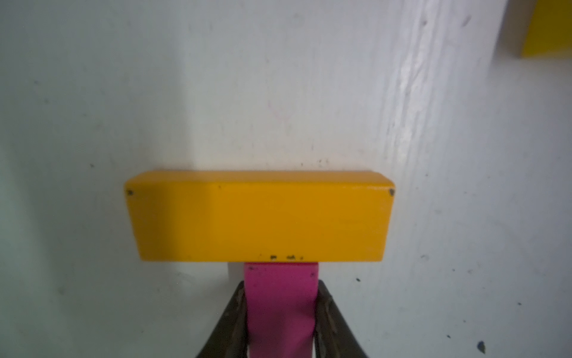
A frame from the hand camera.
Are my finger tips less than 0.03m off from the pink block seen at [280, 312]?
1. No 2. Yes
2
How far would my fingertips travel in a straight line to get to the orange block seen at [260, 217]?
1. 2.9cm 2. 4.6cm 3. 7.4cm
2
